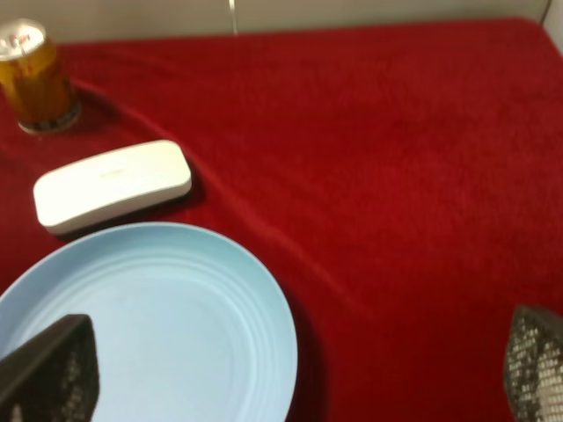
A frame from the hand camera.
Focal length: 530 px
| the plate near [158, 325] range from camera | 15.7 inches |
| straight-line distance the plate near [158, 325] to the surface at [174, 196] | 4.6 inches |
| closest between the surface at [257, 101] and the surface at [57, 274] | the surface at [57, 274] |
| true distance the bar near [112, 186] to the surface at [498, 134] | 14.2 inches |
| the surface at [57, 274] ↔ the surface at [222, 89] distance | 10.5 inches |
| nearer to lens (the surface at [174, 196] / the surface at [109, 363]) | the surface at [109, 363] |
| depth margin the surface at [222, 89] over the bar near [112, 186] | 5.0 inches |
